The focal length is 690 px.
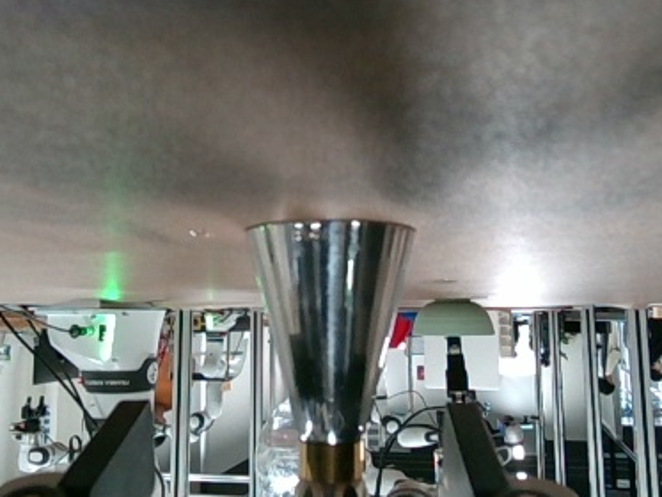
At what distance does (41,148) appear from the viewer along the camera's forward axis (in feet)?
0.286

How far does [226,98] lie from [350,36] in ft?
0.062

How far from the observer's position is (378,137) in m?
0.083

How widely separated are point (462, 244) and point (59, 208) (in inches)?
4.69

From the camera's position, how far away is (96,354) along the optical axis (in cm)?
116.5

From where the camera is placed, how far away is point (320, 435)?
153mm

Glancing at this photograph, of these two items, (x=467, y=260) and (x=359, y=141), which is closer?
(x=359, y=141)

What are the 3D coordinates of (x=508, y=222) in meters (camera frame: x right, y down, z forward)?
(0.042, -0.006, 0.164)

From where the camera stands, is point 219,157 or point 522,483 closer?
point 219,157

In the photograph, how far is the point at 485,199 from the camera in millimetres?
130

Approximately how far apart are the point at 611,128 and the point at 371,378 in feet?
0.304

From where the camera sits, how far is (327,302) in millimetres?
153

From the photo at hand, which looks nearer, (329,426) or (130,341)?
(329,426)

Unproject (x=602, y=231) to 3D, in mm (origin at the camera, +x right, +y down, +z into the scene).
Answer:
(72, -5, 182)

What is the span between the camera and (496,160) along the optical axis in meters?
0.096

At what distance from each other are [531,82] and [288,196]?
0.217 feet

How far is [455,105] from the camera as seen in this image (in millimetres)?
70
